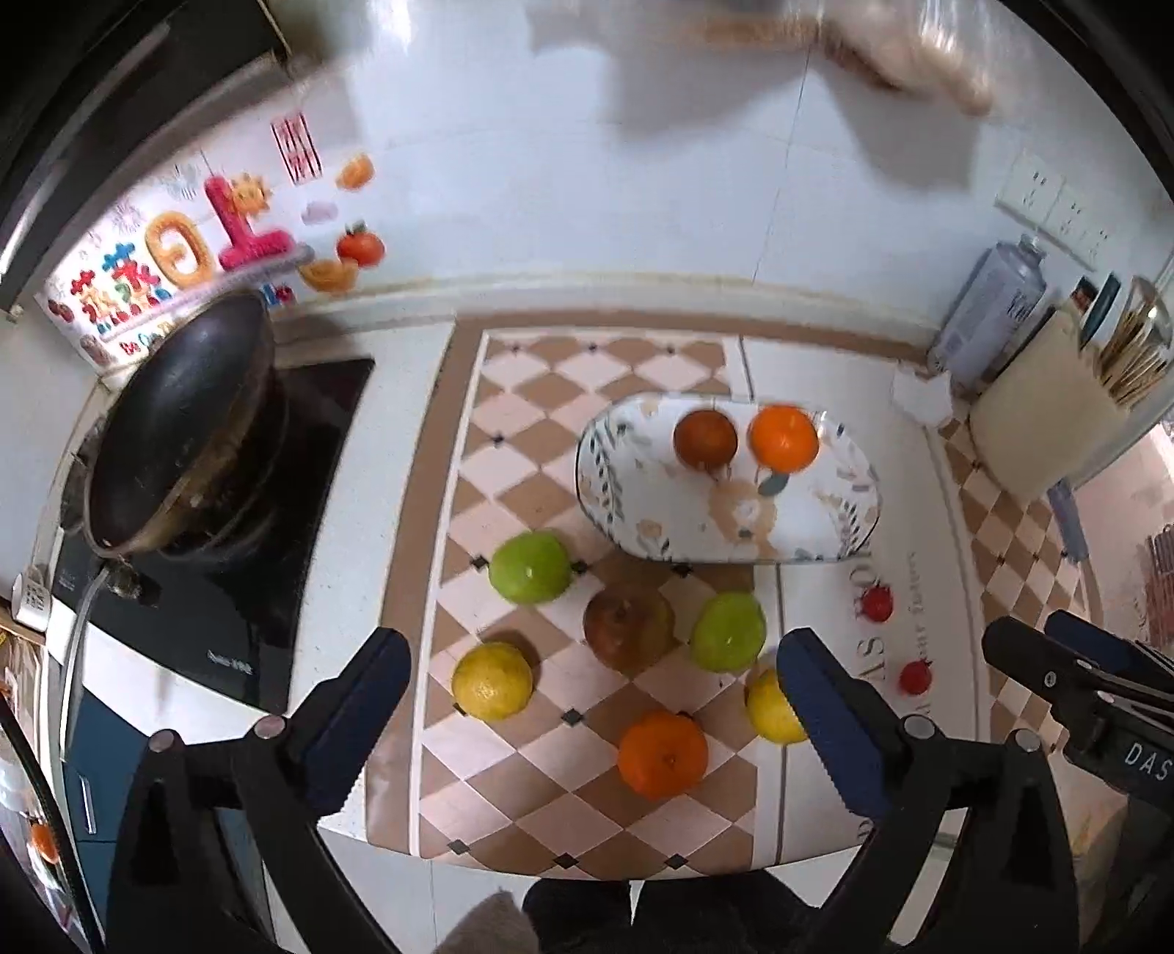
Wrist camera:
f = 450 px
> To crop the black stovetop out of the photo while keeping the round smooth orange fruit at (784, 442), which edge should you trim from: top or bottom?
Bottom
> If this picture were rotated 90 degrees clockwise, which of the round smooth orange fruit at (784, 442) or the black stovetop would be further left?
The black stovetop
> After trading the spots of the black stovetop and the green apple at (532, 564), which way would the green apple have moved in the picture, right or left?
Left
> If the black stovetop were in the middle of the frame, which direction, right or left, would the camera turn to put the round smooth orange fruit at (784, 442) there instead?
Right
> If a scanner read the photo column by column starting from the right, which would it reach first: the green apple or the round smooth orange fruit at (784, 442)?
The round smooth orange fruit
